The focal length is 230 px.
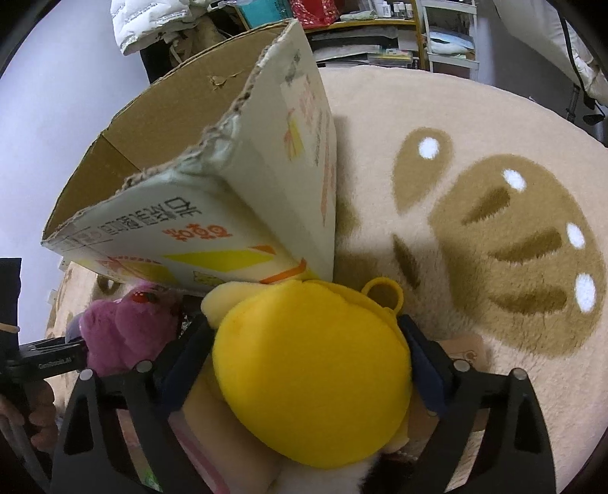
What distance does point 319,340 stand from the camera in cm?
7.9

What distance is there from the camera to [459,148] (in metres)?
0.14

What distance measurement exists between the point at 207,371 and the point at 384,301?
0.09 m

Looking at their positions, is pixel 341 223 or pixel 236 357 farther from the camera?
pixel 341 223

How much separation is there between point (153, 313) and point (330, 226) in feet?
0.40

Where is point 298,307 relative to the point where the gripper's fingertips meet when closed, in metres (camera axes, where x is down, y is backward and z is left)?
(-0.016, 0.044, 0.003)

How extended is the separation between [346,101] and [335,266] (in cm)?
19.7

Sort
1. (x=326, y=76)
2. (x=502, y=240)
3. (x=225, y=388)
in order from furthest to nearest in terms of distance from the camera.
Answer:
1. (x=326, y=76)
2. (x=502, y=240)
3. (x=225, y=388)

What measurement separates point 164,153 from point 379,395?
0.28 metres

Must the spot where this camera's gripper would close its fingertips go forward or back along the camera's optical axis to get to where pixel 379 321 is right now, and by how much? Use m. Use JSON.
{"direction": "back", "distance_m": 0.038}

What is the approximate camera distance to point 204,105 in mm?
157

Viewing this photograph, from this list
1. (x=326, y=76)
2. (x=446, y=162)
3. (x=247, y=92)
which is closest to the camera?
(x=247, y=92)

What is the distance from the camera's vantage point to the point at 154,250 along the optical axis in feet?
0.27

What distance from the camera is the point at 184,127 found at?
17.9cm

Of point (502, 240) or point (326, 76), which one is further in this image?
point (326, 76)

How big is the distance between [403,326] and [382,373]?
2.7 cm

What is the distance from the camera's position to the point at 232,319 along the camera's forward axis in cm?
8.7

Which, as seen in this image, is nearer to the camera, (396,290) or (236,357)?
(236,357)

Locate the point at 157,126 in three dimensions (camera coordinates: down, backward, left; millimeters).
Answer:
(-124, -174, 143)

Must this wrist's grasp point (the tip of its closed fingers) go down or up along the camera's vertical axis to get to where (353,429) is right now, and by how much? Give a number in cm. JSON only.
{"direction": "down", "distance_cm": 2.9}

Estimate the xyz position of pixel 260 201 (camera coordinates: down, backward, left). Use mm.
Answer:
(-13, -60, 11)

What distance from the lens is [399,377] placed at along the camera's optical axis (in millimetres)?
79

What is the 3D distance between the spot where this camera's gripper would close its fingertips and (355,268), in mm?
40

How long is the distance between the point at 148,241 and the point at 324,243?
8.0cm

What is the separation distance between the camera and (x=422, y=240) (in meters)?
0.13

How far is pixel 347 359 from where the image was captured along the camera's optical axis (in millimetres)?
77

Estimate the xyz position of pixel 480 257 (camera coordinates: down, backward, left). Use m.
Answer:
(0.003, -0.109, -0.104)
